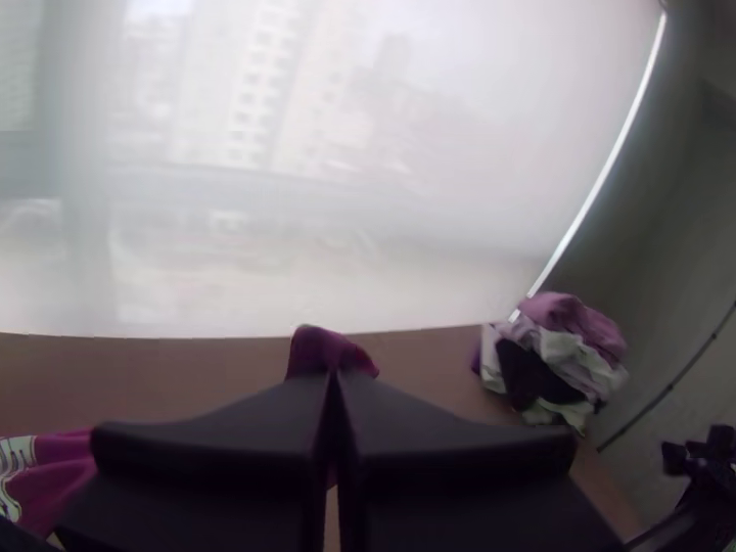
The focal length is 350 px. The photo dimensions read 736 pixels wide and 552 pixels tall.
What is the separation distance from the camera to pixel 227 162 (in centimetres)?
49.3

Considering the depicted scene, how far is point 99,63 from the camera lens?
305 millimetres

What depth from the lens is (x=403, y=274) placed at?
82.6cm

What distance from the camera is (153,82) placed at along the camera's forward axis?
1.194 ft

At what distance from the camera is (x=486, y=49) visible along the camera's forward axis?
0.535m

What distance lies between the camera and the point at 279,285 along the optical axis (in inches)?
27.24

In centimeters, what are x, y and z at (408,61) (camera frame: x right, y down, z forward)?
(7.4, -35.1, 50.2)

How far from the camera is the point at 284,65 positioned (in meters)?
0.433

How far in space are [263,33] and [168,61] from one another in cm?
13.7

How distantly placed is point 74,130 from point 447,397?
30.72 inches

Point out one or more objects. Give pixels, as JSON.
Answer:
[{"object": "t-shirt", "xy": [323, 350]}]

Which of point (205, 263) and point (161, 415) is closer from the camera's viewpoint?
point (161, 415)

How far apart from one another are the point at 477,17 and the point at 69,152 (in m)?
0.709

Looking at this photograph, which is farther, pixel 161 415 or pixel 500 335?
pixel 500 335

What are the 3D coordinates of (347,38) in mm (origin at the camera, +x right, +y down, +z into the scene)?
(-22, -354, 439)

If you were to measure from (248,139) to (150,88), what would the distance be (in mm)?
173

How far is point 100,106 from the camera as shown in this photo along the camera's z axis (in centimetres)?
34.4

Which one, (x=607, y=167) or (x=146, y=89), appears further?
(x=607, y=167)
